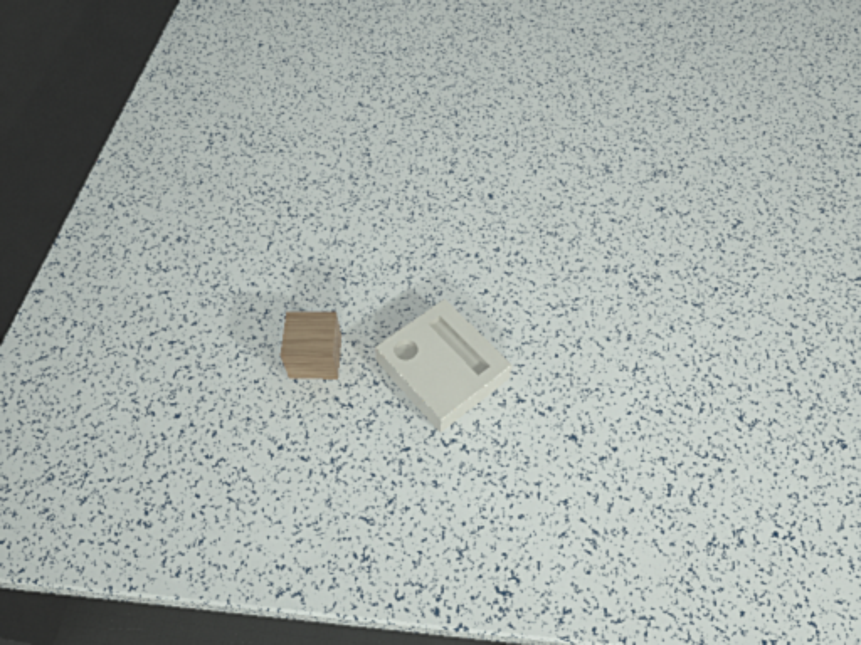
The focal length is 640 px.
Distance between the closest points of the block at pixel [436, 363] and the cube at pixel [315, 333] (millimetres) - 25 millimeters
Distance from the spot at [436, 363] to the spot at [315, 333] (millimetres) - 81 millimeters
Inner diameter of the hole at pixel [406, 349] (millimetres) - 16 millimeters
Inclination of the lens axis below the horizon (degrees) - 58 degrees
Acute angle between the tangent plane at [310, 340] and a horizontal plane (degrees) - 0 degrees
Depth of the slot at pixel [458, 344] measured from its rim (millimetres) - 6 millimeters
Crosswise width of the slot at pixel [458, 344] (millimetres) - 11 millimeters
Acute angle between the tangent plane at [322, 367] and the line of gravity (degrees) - 0 degrees
